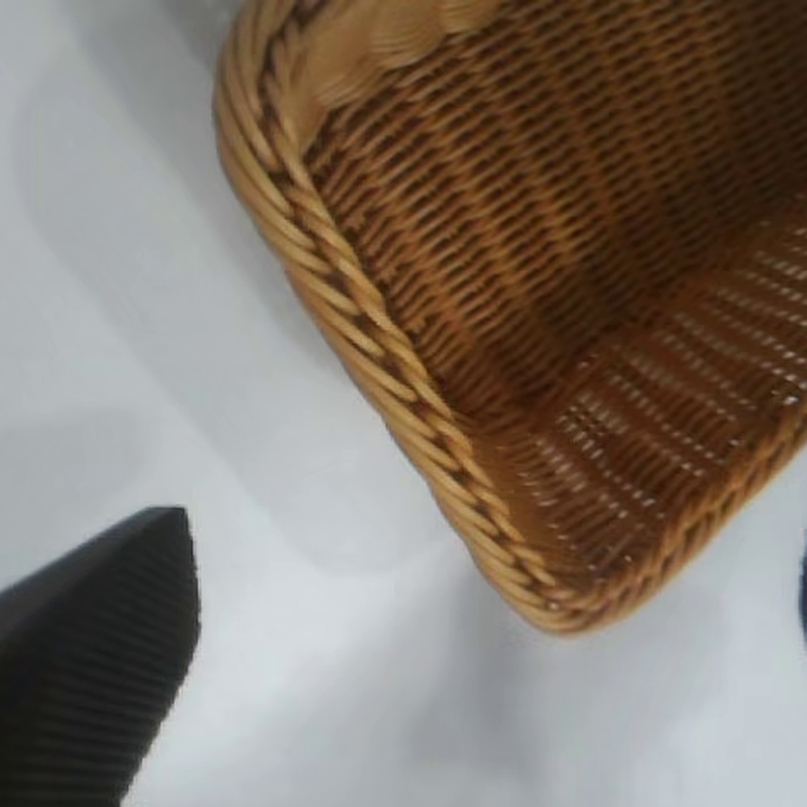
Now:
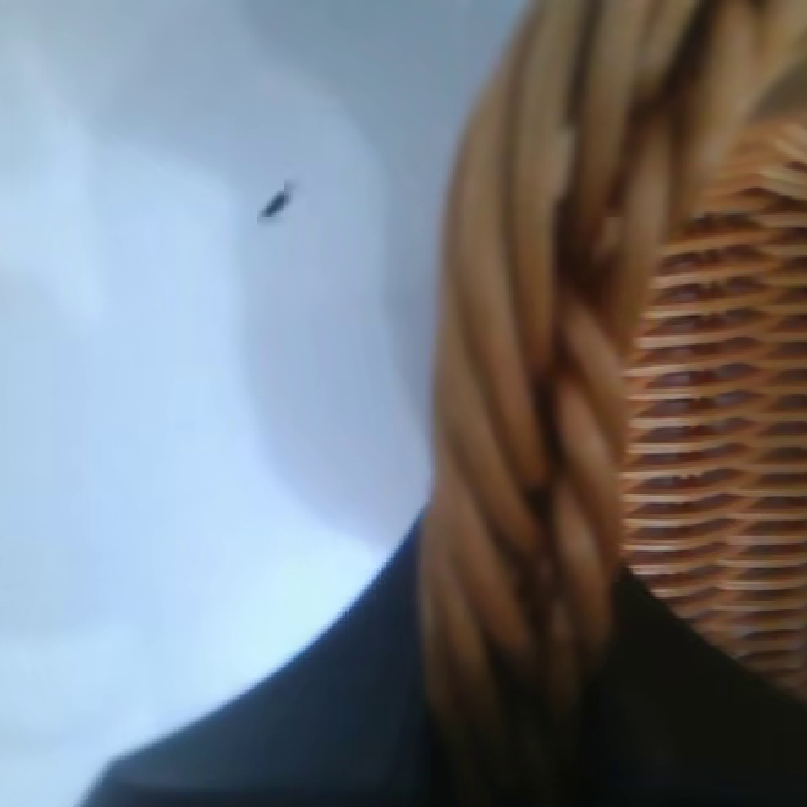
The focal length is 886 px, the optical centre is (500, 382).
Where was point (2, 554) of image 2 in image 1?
[156, 384]
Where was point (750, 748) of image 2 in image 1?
on the gripper
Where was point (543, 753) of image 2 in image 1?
moved
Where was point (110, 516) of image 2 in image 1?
[219, 344]
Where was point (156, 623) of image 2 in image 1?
[260, 413]
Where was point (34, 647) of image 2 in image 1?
[185, 448]
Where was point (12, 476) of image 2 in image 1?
[154, 329]
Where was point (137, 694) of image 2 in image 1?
[257, 468]
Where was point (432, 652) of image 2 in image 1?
on the gripper
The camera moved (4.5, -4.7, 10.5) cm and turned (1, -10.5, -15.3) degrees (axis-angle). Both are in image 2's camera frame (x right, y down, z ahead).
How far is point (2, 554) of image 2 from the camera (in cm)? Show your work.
Same point in image 1: (156, 384)
Lens distortion: too large to triangulate
Depth by eye ≈ 17.1 cm
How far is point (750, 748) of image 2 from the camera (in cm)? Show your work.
Same point in image 1: it moves with the camera, so can't triangulate
Depth by eye ≈ 6.1 cm
